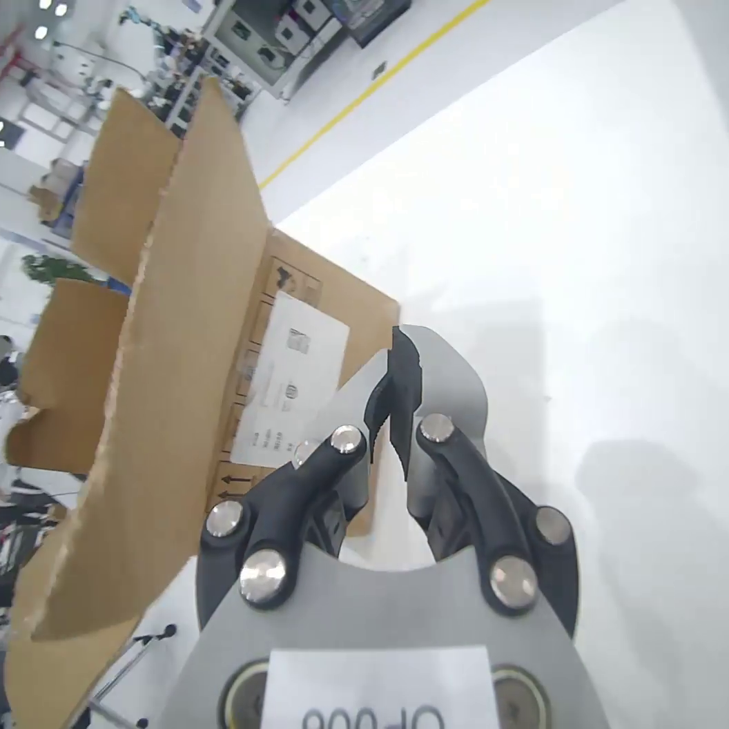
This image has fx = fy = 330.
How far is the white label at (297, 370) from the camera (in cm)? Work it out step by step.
Physical size ≈ 13.0 cm
Opposite edges: (270, 466), (315, 309)
Size in pixels = √((315 − 270)² + (466 − 309)²) = 163 px
Distance from the camera = focal length × physical size / size in pixels = 330 × 13.0 / 163 = 26.3 cm
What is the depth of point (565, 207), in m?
0.27
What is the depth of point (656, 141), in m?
0.23
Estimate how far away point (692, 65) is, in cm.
22.1
